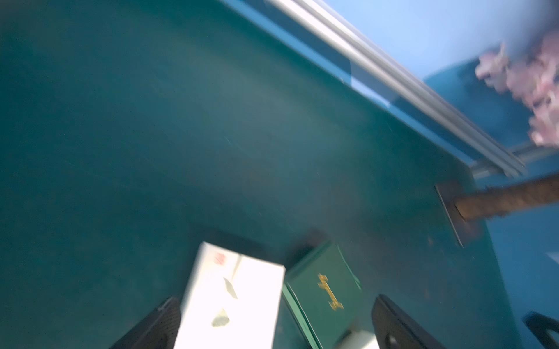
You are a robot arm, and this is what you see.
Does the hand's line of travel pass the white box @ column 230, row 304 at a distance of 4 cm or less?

No.

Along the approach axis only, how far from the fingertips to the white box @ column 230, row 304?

~4.7 cm.

